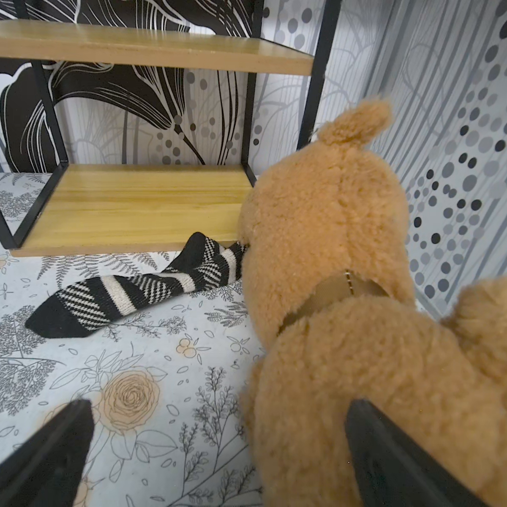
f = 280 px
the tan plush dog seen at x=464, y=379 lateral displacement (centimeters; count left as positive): -7.9
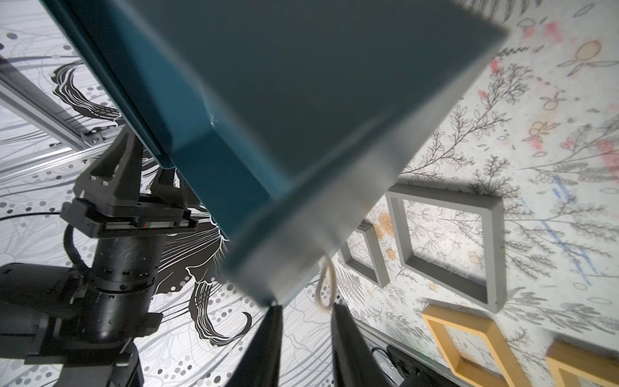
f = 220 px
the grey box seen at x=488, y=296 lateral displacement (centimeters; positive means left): -17.5
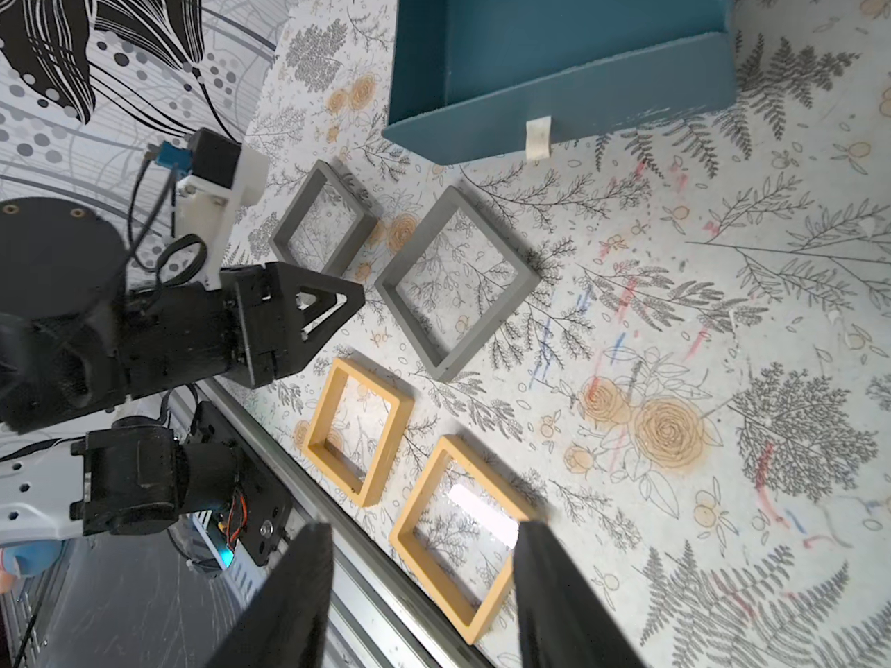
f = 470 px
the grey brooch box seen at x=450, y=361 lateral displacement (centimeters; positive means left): -2.0
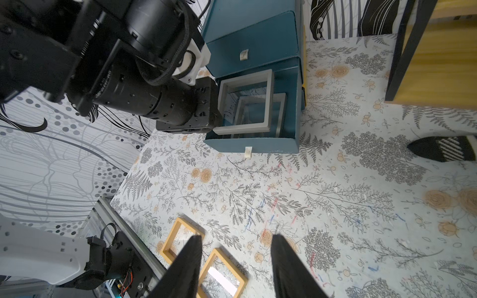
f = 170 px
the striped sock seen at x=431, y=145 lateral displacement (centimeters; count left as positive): -31.8
